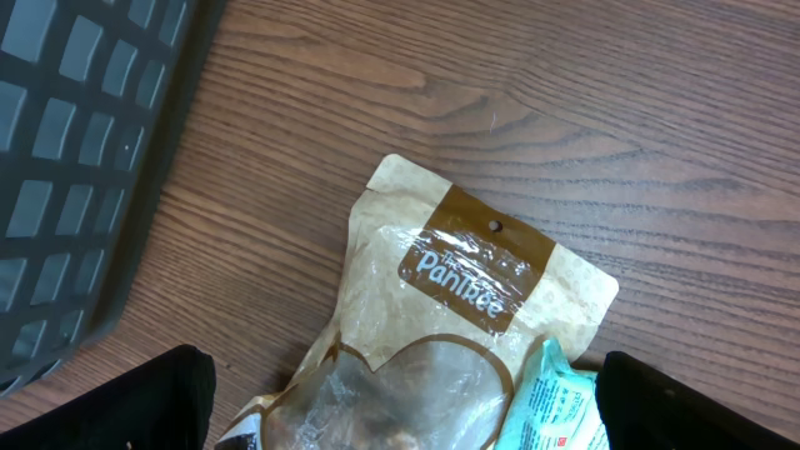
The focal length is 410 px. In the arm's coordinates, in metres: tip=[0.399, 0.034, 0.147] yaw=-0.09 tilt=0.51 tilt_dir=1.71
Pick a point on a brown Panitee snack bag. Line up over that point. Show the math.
Brown Panitee snack bag: at (465, 288)
Where the gripper would land: (429, 297)
Offset right in the picture ≈ 0.020 m
Offset up in the picture ≈ 0.006 m
Picture right, in the arm's axes = (cos(yaw), sin(yaw)) = (cos(-0.09), sin(-0.09)) = (0.996, -0.090)
Picture up, in the arm's axes = (-sin(yaw), cos(yaw)) = (0.090, 0.996)
Move = offset right × picture right + offset up × picture up = 0.020 × (0.996, -0.090) + 0.006 × (0.090, 0.996) = (0.020, 0.004) m
New position = tip + move = (0.399, 0.034) + (0.020, 0.004) = (0.419, 0.038) m
Distance to move = √(0.020² + 0.004²) = 0.02040 m
Lined up before moving (within 0.02 m)? 0.02040 ≥ 0.02, so no
